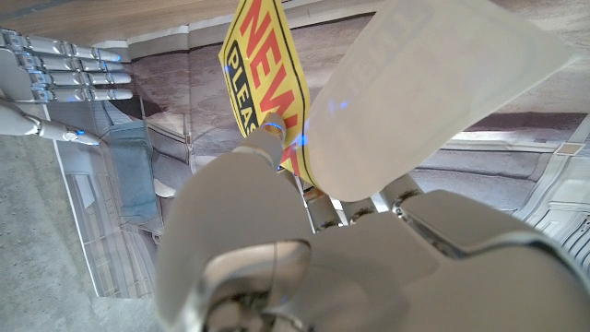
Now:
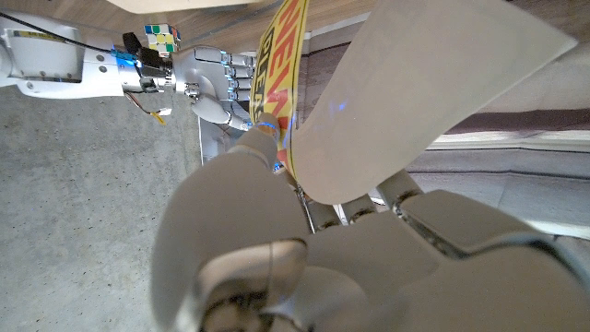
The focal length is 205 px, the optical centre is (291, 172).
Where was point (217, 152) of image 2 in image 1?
[92, 166]
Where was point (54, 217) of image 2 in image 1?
out of view
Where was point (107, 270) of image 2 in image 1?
out of view
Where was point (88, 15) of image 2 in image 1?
out of view
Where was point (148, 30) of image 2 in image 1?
out of view
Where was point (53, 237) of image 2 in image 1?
out of view
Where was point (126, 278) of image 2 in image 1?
out of view
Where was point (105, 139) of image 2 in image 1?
out of view
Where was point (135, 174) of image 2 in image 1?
out of view
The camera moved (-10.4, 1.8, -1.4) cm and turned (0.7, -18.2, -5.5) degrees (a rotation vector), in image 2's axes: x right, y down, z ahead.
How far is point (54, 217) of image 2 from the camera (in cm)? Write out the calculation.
Match in image 1: out of view, so can't triangulate
Depth: about 59.0 cm
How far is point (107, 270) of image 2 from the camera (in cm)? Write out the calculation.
Match in image 1: out of view, so can't triangulate
Depth: about 70.5 cm
